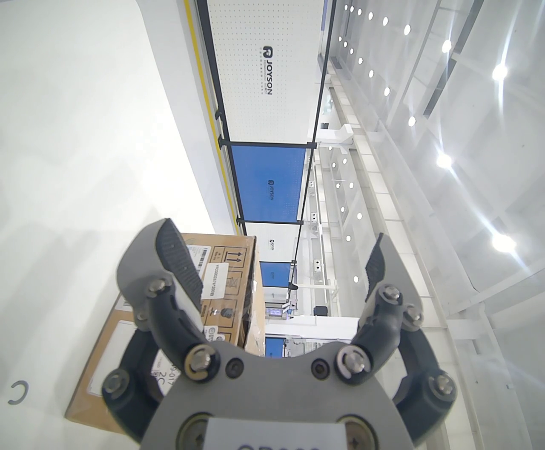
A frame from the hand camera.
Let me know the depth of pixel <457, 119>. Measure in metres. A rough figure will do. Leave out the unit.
3.65
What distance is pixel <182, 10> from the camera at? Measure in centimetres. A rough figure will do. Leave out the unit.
137
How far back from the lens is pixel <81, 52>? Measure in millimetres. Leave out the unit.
176
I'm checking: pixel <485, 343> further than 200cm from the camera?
yes
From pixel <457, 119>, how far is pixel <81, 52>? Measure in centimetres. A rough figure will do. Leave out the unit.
536
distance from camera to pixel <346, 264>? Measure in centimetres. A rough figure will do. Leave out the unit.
661
